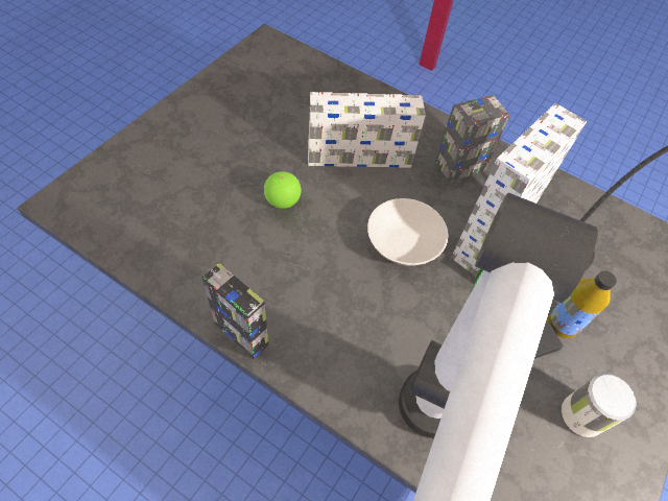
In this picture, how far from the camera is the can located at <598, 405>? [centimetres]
~81.4 centimeters.
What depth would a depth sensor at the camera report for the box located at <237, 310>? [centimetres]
~81.0 centimeters.
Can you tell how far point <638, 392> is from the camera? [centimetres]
~94.6 centimeters.
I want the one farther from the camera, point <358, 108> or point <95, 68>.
Point <95, 68>.
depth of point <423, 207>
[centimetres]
~109.4 centimeters.
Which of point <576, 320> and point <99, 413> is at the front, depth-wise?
Point <576, 320>.
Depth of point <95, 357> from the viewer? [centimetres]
~153.7 centimeters.
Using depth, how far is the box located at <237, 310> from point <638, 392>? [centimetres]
~72.0 centimeters.
